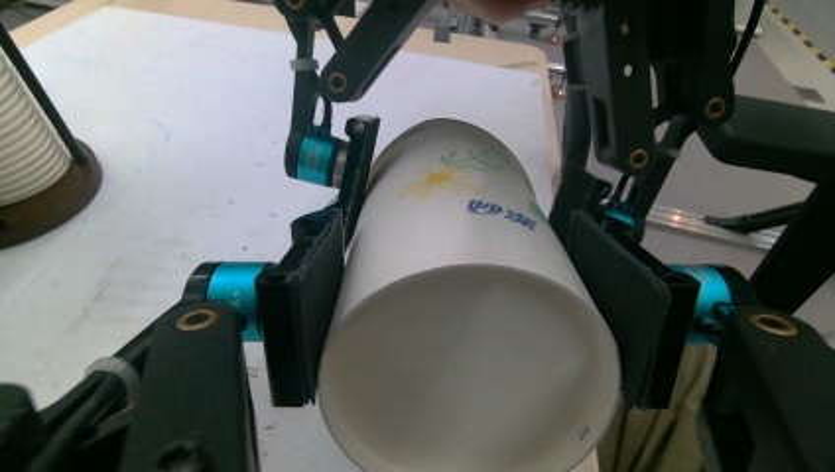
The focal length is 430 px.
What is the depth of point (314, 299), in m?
0.080
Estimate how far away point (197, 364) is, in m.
0.058
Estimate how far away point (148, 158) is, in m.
0.316
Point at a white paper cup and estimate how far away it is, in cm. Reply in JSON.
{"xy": [471, 374], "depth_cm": 7.6}
